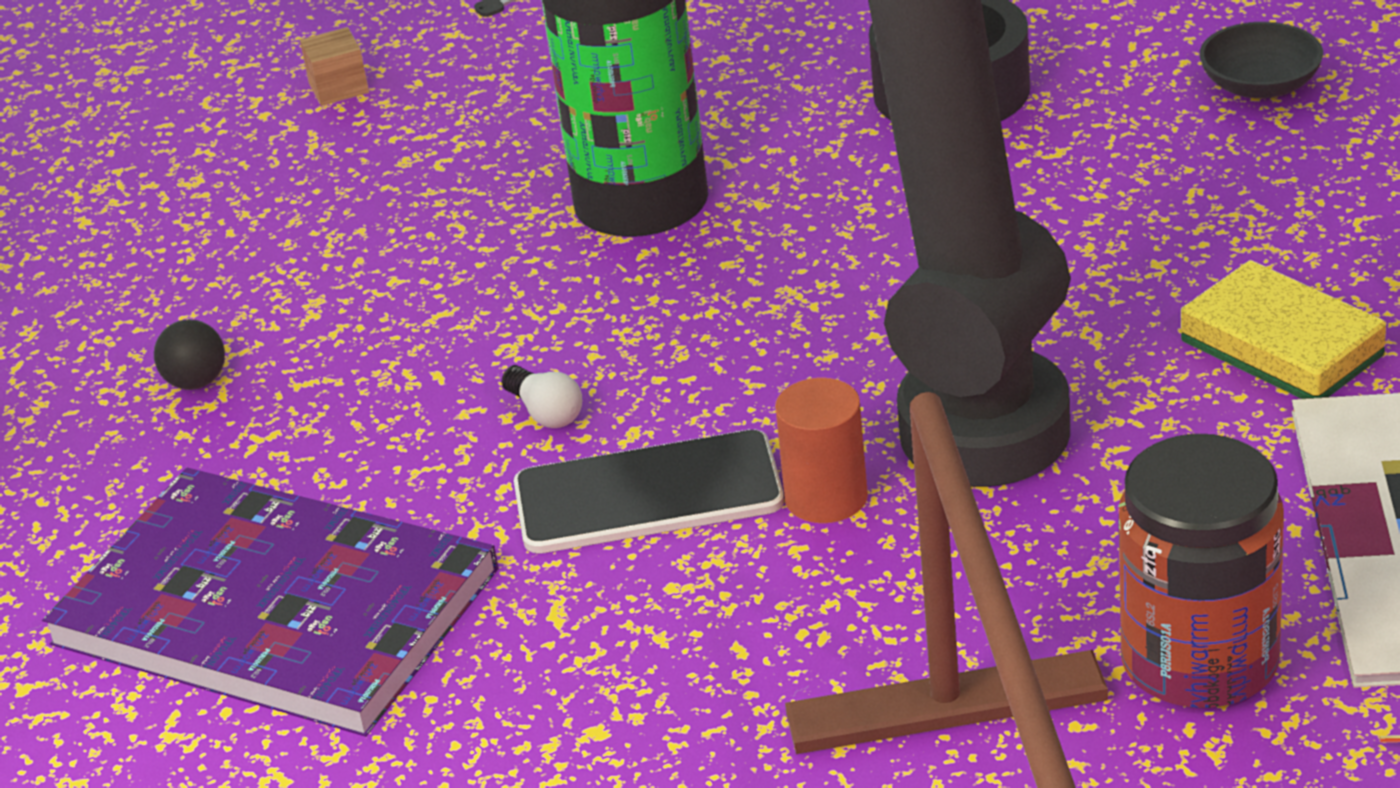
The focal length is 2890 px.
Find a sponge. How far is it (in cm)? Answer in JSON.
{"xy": [1283, 332], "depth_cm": 164.4}
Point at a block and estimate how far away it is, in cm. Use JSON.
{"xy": [334, 66], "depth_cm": 198.8}
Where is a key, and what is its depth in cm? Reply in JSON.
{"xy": [491, 7], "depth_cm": 208.0}
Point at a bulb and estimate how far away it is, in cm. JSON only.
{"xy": [545, 395], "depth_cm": 166.1}
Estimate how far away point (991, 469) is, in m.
1.59
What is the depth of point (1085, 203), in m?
1.81
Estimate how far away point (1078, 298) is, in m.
1.73
